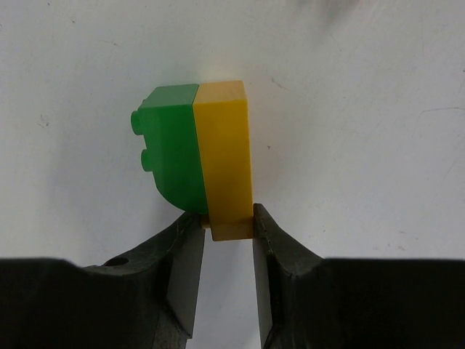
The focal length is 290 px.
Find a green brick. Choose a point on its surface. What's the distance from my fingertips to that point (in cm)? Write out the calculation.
Where the fingertips would meet: at (228, 208), depth ≈ 14.9 cm
Green brick: at (163, 118), depth ≈ 10.3 cm
Forward = object depth - fingertip depth = 10.3 - 14.9 = -4.6 cm
Right of the fingertips ≈ -2.1 cm
Down from the fingertips ≈ -3.8 cm
Total distance = √(forward² + right² + down²) = √((-4.6)² + (-2.1)² + (-3.8)²) = 6.3 cm
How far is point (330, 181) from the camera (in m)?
0.157
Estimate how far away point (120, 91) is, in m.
0.126
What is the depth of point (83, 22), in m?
0.113
